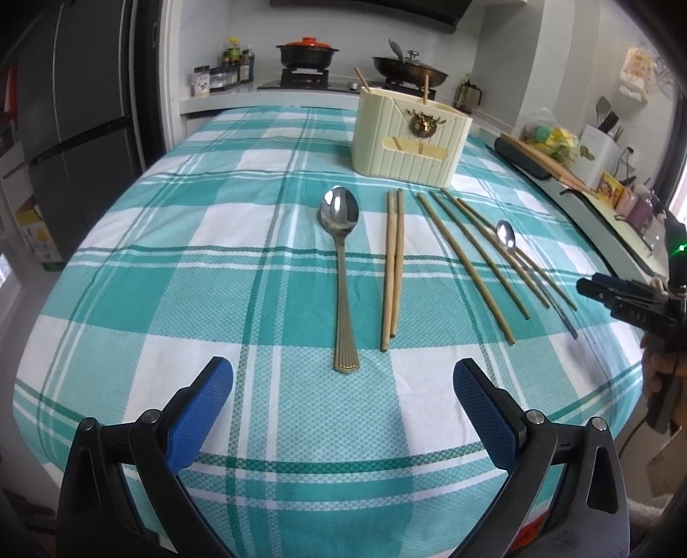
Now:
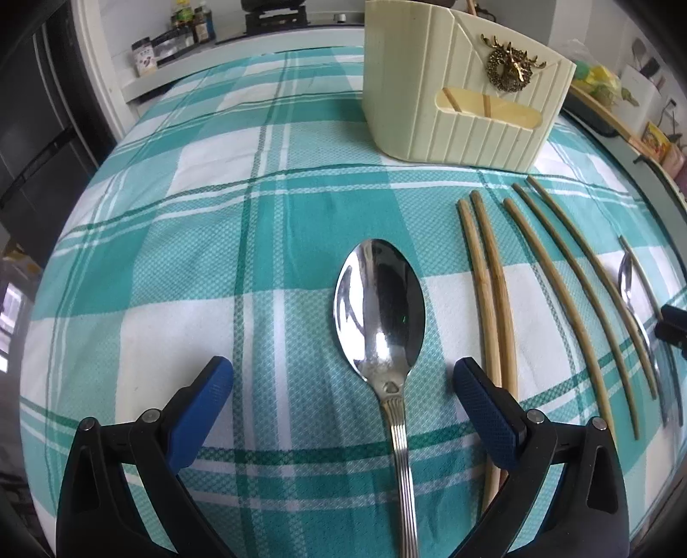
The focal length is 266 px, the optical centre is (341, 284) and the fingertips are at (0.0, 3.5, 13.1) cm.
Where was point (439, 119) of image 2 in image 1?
[384, 153]
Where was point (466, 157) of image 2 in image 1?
[401, 175]
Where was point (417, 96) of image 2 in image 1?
[373, 140]
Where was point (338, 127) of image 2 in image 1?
[334, 158]
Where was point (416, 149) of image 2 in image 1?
[372, 169]
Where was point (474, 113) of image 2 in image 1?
[405, 151]
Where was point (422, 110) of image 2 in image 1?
[376, 148]
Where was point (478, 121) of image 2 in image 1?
[406, 154]
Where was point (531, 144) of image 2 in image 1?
[442, 168]
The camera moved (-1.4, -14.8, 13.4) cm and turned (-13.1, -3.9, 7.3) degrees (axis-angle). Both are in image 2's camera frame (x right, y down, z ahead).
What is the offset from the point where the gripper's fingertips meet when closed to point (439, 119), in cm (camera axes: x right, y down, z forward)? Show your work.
Match in image 1: (384, 153)
Lens distortion: significant, but it mostly cancels in the depth
Corrected for the turn = (384, 153) rotated by (13.1, 3.9, -7.3) degrees = (387, 57)
Parallax in y = 57 − 119 = -62 px
Pixels from centre = 57 − 284 = -227 px
Depth = (focal length × move down − pixels from centre × move ahead) ÷ parallax = (266 × (-14.8) − (-227) × 13.4) ÷ (-62) = (-3936.8 − (-3041.8)) ÷ (-62) = -895 ÷ (-62) = 14.4 cm
Right of the camera ≈ 6.6 cm
Down from the camera ≈ -11.0 cm
Offset = (right, down, depth) − fingertips = (6.6, -11.0, 14.4) − (0.0, 3.5, 13.1) = (6.6, -14.5, 1.3) cm
Would closing now pinch that exact spot? no
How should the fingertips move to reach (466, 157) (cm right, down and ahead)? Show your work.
Match in image 1: (401, 175)
Lens distortion: significant, but it mostly cancels in the depth
Corrected for the turn = (401, 175) rotated by (13.1, 3.9, -7.3) degrees = (409, 83)
Parallax in y = 83 − 157 = -74 px
Pixels from centre = 83 − 284 = -201 px
Depth = (focal length × move down − pixels from centre × move ahead) ÷ parallax = (266 × (-14.8) − (-201) × 13.4) ÷ (-74) = (-3936.8 − (-2693.4)) ÷ (-74) = -1243.4 ÷ (-74) = 16.8 cm
Right of the camera ≈ 9.4 cm
Down from the camera ≈ -9.5 cm
Offset = (right, down, depth) − fingertips = (9.4, -9.5, 16.8) − (0.0, 3.5, 13.1) = (9.4, -13.0, 3.7) cm
Would closing now pinch that exact spot? no
